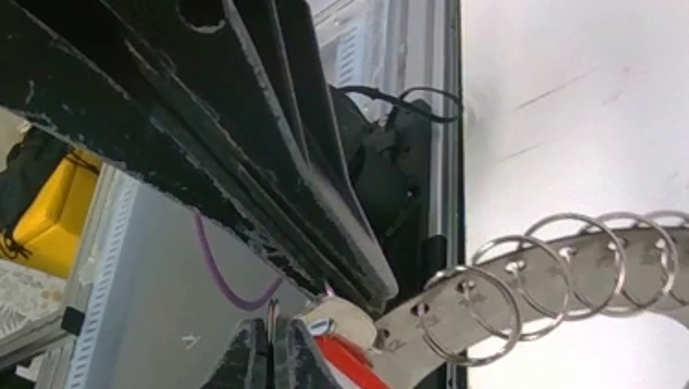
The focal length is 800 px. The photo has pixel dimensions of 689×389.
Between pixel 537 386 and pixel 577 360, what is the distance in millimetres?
27

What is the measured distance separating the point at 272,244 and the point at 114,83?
4.7 centimetres

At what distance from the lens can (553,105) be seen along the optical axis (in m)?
0.550

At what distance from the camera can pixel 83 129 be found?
0.145m

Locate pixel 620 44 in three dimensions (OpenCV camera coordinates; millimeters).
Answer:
(178, -97, 538)

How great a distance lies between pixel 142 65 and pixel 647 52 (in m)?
0.443

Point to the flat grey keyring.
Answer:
(548, 301)

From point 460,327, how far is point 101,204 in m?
0.919

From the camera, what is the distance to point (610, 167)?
19.30 inches

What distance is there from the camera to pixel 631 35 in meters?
0.535

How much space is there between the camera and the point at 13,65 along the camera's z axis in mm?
132

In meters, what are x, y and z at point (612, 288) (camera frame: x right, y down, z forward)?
(0.058, 0.021, 0.175)

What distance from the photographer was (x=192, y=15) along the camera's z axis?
0.463ft

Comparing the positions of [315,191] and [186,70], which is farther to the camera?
[315,191]

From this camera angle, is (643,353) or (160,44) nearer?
(160,44)

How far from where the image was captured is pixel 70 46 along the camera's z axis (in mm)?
134

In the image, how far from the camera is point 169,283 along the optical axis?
794 millimetres

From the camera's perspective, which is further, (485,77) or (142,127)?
(485,77)
